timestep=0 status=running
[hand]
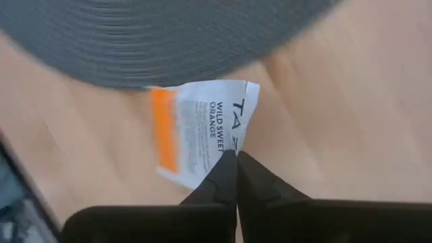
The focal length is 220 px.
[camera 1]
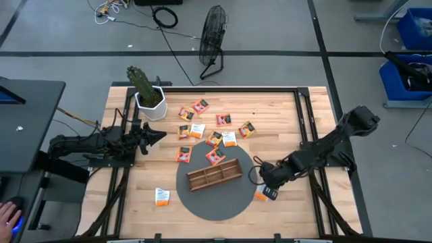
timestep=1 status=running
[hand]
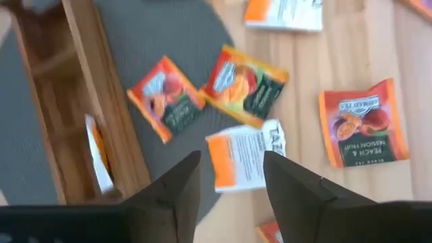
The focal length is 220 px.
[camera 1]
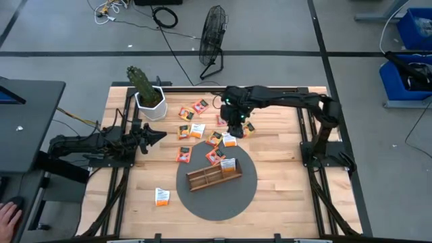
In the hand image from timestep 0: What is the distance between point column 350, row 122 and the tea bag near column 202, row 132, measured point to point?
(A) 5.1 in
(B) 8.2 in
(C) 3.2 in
C
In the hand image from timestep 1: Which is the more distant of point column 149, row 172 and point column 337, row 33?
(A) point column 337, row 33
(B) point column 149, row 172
B
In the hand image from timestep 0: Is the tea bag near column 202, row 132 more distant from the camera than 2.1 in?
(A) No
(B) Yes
B
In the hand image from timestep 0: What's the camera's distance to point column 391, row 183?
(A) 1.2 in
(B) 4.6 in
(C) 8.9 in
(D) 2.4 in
B
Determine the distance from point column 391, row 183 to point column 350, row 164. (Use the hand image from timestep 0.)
0.9 in
